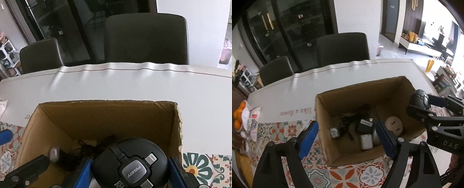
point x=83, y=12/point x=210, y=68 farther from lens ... point x=83, y=12
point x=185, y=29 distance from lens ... 518 millimetres
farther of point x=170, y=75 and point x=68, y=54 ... point x=68, y=54
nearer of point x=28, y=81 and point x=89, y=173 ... point x=89, y=173
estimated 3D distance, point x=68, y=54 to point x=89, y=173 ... 2022 millimetres
